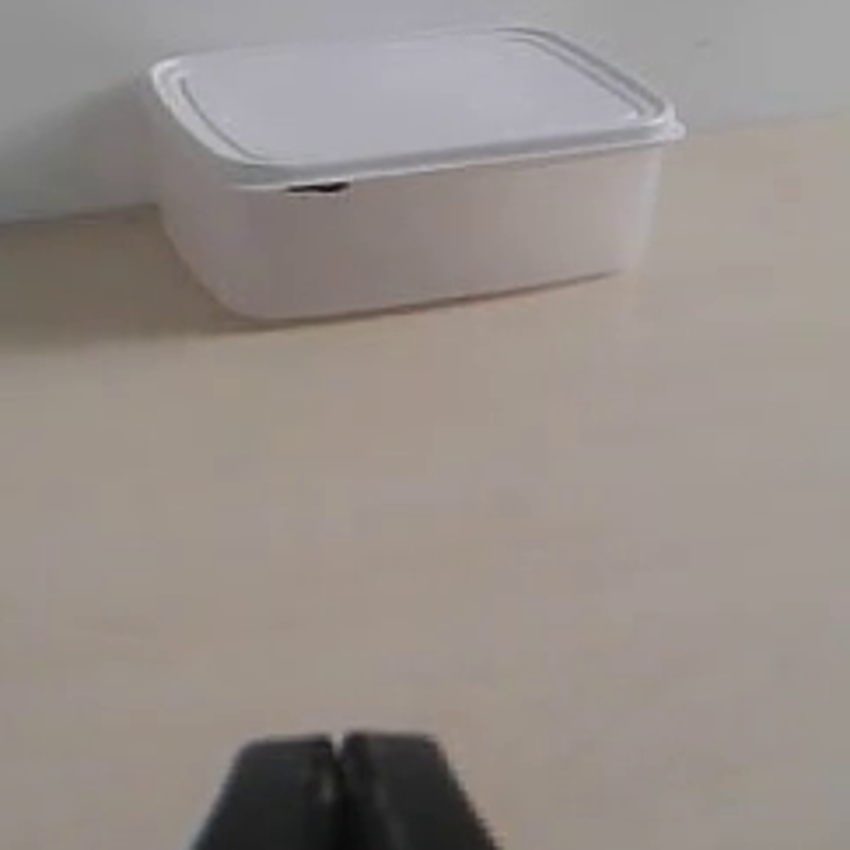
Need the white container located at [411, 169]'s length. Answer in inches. 7.4 in
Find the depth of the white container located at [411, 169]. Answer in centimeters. 59.6 cm
